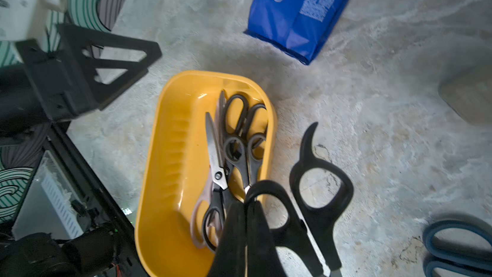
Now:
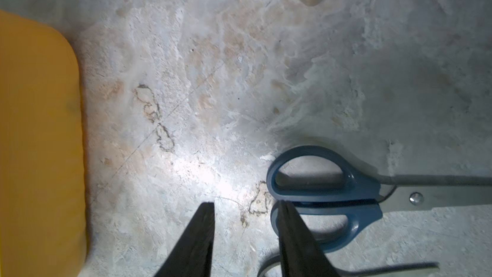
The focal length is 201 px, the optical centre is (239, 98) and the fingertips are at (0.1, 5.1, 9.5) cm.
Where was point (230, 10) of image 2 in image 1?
[401, 111]
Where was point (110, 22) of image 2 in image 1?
[303, 99]
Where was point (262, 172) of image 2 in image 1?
[415, 230]
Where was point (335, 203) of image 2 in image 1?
[485, 270]
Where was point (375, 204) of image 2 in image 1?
out of view
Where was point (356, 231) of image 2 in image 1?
out of view
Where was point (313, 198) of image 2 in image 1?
[465, 262]
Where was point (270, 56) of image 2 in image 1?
[431, 149]
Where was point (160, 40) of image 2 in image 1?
[340, 119]
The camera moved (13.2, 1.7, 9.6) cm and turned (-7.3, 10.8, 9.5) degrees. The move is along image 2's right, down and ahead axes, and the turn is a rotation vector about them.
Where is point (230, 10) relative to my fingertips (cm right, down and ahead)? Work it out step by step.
Same point in image 1: (401, 111)
Lens distortion: small
Corrected for the turn = (401, 111) rotated by (7.3, -10.8, -9.5) degrees = (345, 64)
Shift in x = 345 - 230 = 115 px
Pixels from centre = 345 - 239 = 106 px
Depth = (focal length · move right - pixels from centre · move ahead) / shift = (201 · 13.2 - 106 · 9.6) / 115 = (2653.2 - 1017.6) / 115 = 1635.6 / 115 = 14.2 cm
Right of the camera ≈ -0.6 cm
Down from the camera ≈ -5.8 cm
From the fingertips = (right, down, depth) - fingertips = (-0.6, -5.8, 14.2) - (0.1, 5.1, 9.5) = (-0.7, -10.9, 4.7) cm
Is that point where the fingertips would close? no
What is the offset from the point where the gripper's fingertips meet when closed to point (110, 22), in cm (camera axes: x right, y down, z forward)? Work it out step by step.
Same point in image 1: (303, 99)
Lens distortion: small
Corrected for the turn = (303, 99) rotated by (7.3, -10.8, -9.5) degrees = (261, 67)
Shift in x = 261 - 110 = 151 px
Pixels from centre = 261 - 239 = 22 px
Depth = (focal length · move right - pixels from centre · move ahead) / shift = (201 · 13.2 - 22 · 9.6) / 151 = (2653.2 - 211.2) / 151 = 2442 / 151 = 16.2 cm
Right of the camera ≈ -10.4 cm
Down from the camera ≈ -5.8 cm
From the fingertips = (right, down, depth) - fingertips = (-10.4, -5.8, 16.2) - (0.1, 5.1, 9.5) = (-10.5, -10.9, 6.7) cm
Is that point where the fingertips would close? no
